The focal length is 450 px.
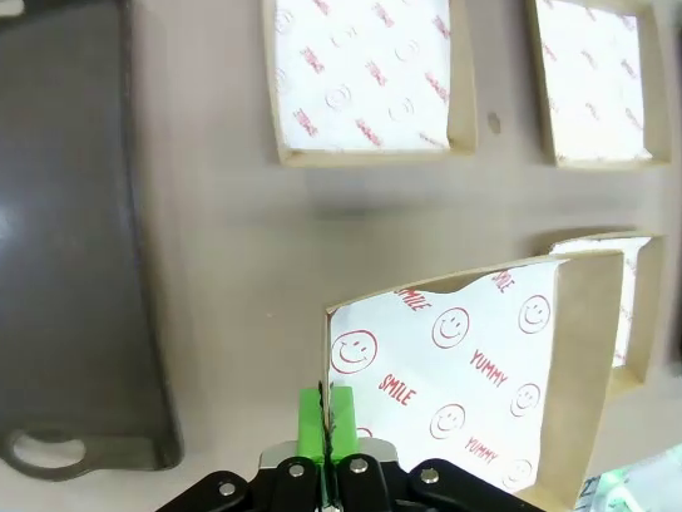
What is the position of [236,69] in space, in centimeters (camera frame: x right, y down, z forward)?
(-7.1, -12.9, 29.0)

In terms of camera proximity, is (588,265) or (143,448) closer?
(588,265)

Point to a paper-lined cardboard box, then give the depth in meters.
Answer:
(488, 377), 0.162 meters

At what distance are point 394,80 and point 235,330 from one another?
0.214 metres

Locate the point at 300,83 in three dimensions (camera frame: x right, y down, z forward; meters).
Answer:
(-0.027, -0.118, 0.294)

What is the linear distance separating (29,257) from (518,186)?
0.382m

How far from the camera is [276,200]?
31.2 centimetres

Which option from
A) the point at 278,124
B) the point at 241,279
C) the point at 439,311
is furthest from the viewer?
the point at 241,279

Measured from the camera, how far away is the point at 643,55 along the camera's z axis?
12.27 inches

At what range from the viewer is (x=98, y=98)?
0.917 feet

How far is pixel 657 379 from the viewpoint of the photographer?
0.383 metres

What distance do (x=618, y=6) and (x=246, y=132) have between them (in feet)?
1.086

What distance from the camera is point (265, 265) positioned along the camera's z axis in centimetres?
32.0

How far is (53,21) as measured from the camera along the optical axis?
0.861ft

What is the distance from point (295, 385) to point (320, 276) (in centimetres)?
8.9

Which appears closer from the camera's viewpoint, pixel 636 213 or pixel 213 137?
pixel 213 137

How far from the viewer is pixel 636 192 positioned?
33.8 cm

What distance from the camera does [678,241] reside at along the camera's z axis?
1.161ft
